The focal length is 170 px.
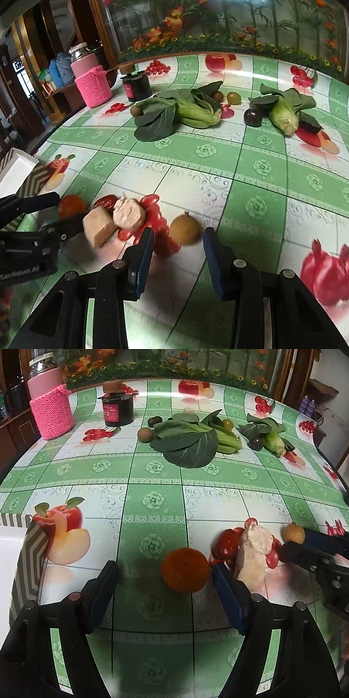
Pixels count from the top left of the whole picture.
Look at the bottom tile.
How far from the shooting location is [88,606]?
6.6 cm

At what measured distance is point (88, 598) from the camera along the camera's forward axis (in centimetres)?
7.1

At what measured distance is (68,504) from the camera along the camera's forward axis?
150 millimetres

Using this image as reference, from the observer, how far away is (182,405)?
0.327m

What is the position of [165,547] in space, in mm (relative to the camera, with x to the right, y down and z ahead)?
(-7, 19, 136)

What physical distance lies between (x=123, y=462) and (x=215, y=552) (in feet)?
0.501

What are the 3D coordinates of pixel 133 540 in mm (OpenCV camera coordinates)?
(-34, 15, 137)

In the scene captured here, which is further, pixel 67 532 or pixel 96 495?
pixel 96 495

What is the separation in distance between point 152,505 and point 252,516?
4.15 inches

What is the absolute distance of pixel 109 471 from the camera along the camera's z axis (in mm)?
181

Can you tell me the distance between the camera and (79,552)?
4.90 inches

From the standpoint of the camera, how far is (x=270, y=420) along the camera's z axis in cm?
26.5

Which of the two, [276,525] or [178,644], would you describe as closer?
[178,644]

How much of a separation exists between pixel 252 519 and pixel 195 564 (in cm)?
9.4

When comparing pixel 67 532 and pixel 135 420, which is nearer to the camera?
pixel 67 532

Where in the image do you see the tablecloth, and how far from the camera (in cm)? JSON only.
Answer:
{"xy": [156, 475], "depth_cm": 18.3}

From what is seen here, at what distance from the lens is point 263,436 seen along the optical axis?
0.809 ft

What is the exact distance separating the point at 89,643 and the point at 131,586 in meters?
0.059
